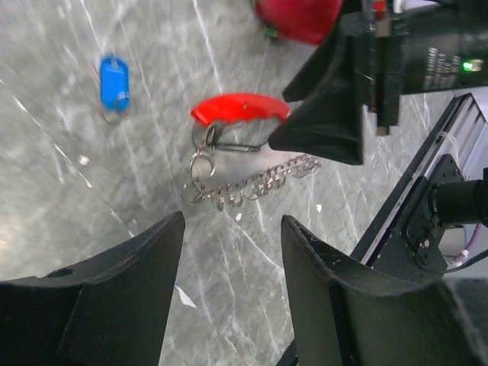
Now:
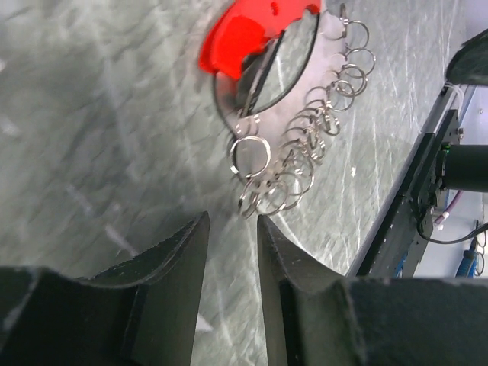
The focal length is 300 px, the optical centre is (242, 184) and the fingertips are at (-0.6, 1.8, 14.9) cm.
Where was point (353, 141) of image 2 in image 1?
[315, 185]
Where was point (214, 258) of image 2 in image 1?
[194, 258]
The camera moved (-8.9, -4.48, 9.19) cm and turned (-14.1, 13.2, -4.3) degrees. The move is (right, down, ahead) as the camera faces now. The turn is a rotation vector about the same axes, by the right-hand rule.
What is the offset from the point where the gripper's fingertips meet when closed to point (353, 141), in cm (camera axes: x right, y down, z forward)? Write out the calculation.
In image 1: (315, 185)
Lens distortion: small
Corrected for the turn = (315, 185) rotated by (14.1, -13.2, 4.3) degrees = (248, 113)
Shift in x = 248 - 353 = -105 px
Pixels from centre = 248 - 242 = 6 px
Depth = (focal length · move right - pixels from centre · move ahead) / shift = (300 · (-8.9) - 6 · 9.19) / (-105) = (-2670 - 55.14) / (-105) = -2725.14 / (-105) = 26.0 cm
Right of the camera = (x - centre x) · depth / focal length = (353 - 242) · 26.0 / 300 = 9.6 cm
Down from the camera = (y - centre y) · depth / focal length = (141 - 184) · 26.0 / 300 = -3.7 cm
From the fingertips = (right, down, depth) - fingertips = (9.6, -3.7, 26.0) - (-0.6, 1.8, 14.9) = (10.2, -5.5, 11.1) cm
If I closed now, would that point be between the fingertips? no
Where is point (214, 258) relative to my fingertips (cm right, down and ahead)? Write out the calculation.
In image 1: (194, 258)
Lens distortion: small
Corrected for the turn = (194, 258) rotated by (14.1, -13.2, 4.3) degrees = (118, 178)
Shift in x = 118 - 214 = -96 px
Pixels from centre = 118 - 242 = -124 px
Depth = (focal length · move right - pixels from centre · move ahead) / shift = (300 · (-8.9) - (-124) · 9.19) / (-96) = (-2670 - (-1139.56)) / (-96) = -1530.44 / (-96) = 15.9 cm
Right of the camera = (x - centre x) · depth / focal length = (214 - 242) · 15.9 / 300 = -1.5 cm
Down from the camera = (y - centre y) · depth / focal length = (258 - 184) · 15.9 / 300 = 3.9 cm
From the fingertips = (right, down, depth) - fingertips = (-1.5, 3.9, 15.9) - (-0.6, 1.8, 14.9) = (-0.9, 2.1, 1.0) cm
If I closed now, would that point be between the fingertips? no
